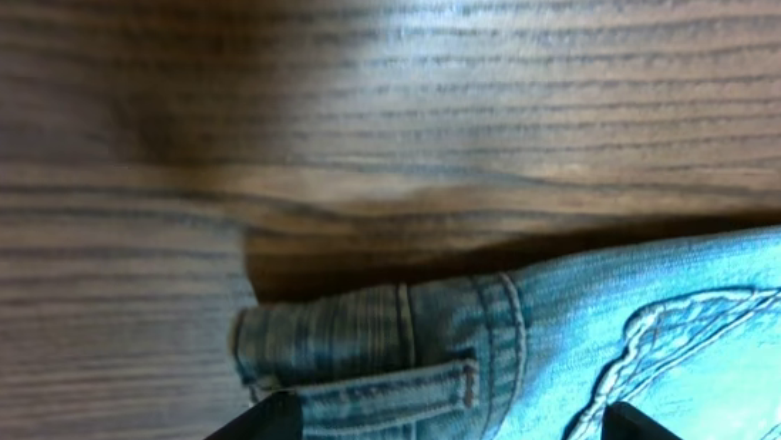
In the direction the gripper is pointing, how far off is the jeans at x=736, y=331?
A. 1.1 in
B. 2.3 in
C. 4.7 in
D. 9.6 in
B
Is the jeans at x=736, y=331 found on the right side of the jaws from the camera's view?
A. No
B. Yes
B
